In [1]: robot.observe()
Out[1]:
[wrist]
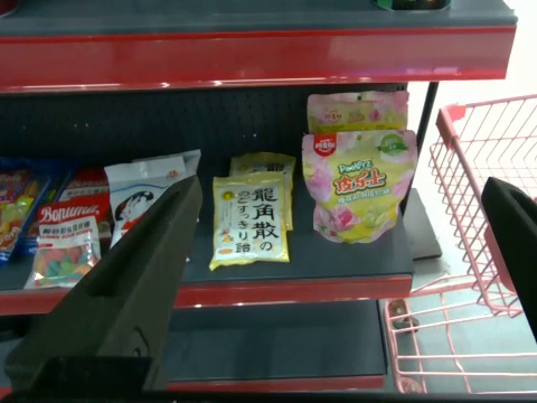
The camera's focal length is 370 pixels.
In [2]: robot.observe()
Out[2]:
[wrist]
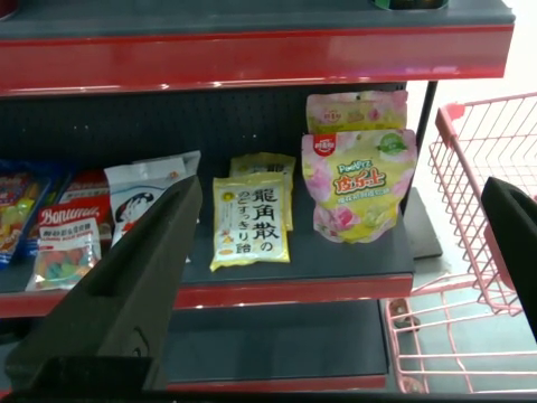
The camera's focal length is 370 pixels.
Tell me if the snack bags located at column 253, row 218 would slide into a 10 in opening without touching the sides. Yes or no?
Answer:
yes
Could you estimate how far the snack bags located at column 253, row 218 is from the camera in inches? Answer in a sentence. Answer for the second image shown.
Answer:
In camera coordinates, the snack bags located at column 253, row 218 have a depth of 25.4 in.
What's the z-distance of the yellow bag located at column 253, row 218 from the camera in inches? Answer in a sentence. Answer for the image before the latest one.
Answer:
From the lens, the yellow bag located at column 253, row 218 is about 25.3 in away.
